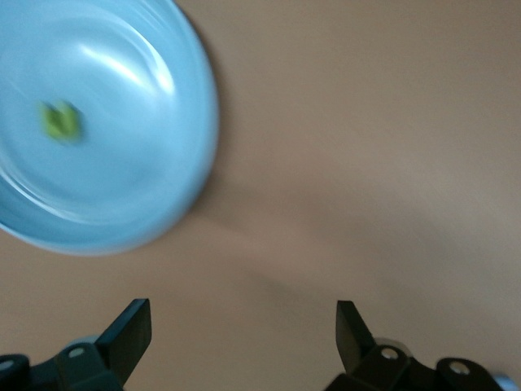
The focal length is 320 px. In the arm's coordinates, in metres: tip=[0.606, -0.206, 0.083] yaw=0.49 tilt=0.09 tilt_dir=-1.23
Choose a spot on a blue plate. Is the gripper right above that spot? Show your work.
Blue plate: pixel (100, 191)
Going straight down, the gripper lands at: (251, 257)
Gap right in the image ~ -0.111 m
Gap up in the image ~ 0.056 m
Image right, in the arm's axes = (cos(yaw), sin(yaw)) = (cos(0.49), sin(0.49)) = (0.882, 0.471)
Image up, in the arm's axes = (-sin(yaw), cos(yaw)) = (-0.471, 0.882)
Move = gap right * image right + gap up * image up = -0.111 * (0.882, 0.471) + 0.056 * (-0.471, 0.882) = (-0.124, -0.003) m
Target = tip + move = (0.606, -0.206) + (-0.124, -0.003) = (0.482, -0.209) m
Distance to move = sqrt((-0.124)**2 + (-0.003)**2) = 0.124 m
Lined up (within 0.02 m)? 0.124 >= 0.02, so no
